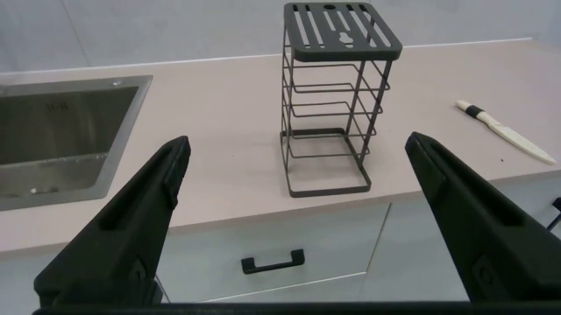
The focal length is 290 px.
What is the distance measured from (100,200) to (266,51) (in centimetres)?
63.1

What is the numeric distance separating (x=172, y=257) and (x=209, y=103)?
0.328 metres

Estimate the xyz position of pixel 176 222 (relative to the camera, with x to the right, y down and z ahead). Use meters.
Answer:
(-0.129, 0.078, 0.356)

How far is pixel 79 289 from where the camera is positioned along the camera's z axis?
0.061m

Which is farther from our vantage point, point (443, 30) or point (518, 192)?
point (443, 30)

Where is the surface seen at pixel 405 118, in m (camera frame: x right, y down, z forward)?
(0.248, -0.082, 0.563)

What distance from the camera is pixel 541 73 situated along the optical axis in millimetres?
766

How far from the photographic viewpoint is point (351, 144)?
0.490 metres

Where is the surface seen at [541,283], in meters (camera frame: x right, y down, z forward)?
(0.058, 0.027, 0.063)

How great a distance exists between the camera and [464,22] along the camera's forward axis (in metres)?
0.939

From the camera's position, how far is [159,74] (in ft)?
2.417

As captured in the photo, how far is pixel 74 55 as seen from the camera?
752 mm

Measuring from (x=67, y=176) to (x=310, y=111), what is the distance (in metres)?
0.598

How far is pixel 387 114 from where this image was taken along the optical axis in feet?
1.890

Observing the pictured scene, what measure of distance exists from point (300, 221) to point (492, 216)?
0.342m

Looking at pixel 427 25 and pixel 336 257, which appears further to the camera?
pixel 427 25

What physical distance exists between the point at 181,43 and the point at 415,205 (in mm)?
710

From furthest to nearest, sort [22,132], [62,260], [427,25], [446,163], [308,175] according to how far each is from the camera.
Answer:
[427,25] > [22,132] > [308,175] > [446,163] > [62,260]

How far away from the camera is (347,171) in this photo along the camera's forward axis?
1.417 feet

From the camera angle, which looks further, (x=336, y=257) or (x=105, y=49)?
(x=105, y=49)

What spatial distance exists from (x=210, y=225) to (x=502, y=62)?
0.957 meters

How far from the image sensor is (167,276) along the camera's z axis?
439 millimetres

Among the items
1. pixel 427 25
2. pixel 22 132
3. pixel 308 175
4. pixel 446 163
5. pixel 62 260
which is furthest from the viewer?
pixel 427 25
